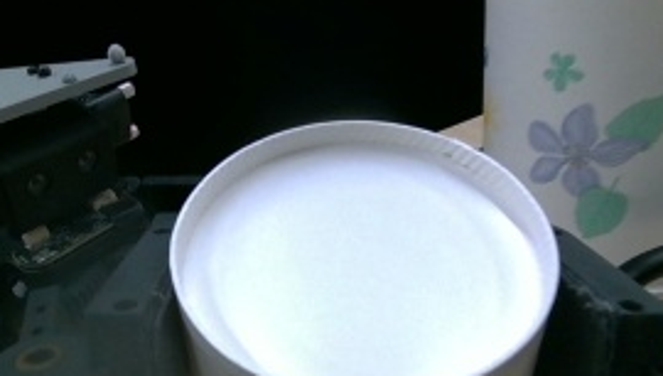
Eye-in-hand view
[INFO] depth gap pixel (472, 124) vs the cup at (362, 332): 49.7 centimeters
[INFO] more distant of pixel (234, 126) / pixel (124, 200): pixel (234, 126)
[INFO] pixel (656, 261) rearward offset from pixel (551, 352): 3.6 centimeters
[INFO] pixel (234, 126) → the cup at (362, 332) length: 110.2 centimeters
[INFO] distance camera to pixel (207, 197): 8.7 centimeters
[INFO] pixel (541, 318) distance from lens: 7.2 centimeters
